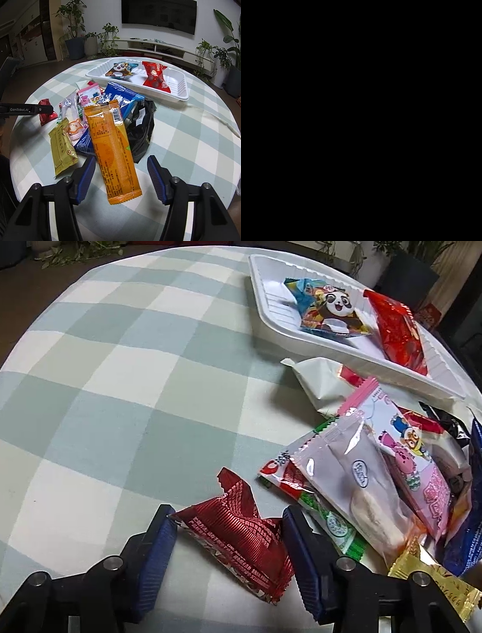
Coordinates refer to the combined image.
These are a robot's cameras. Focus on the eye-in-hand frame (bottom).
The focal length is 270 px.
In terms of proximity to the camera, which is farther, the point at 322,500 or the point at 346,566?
the point at 322,500

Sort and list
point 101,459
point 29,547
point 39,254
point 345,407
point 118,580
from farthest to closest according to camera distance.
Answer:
1. point 39,254
2. point 345,407
3. point 101,459
4. point 29,547
5. point 118,580

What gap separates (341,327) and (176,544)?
9.03 inches

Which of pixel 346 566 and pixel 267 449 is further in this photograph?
pixel 267 449

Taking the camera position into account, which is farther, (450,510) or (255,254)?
(255,254)

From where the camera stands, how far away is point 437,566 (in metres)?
0.101

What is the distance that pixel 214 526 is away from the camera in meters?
0.103

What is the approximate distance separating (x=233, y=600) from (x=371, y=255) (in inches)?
87.68

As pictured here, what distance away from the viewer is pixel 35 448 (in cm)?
11.7

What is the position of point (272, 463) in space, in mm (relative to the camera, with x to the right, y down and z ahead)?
(17, 14, 142)

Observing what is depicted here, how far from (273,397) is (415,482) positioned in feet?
0.357

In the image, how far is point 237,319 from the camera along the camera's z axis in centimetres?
22.7

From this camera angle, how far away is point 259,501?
135 millimetres

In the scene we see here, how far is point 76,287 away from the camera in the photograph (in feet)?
0.706

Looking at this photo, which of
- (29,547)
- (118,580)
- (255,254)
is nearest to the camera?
(118,580)

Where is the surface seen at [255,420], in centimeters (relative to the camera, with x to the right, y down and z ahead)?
(0.9, -1.0, 16.5)

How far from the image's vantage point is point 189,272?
0.892ft

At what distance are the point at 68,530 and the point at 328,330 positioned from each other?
0.826 ft

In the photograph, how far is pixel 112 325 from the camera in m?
0.187

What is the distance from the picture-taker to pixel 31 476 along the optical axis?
4.27 inches

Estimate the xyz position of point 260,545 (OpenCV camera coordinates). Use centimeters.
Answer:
(0.9, 4.6, 10.6)

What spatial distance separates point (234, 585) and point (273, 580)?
0.018 m

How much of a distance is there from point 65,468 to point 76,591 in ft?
0.255
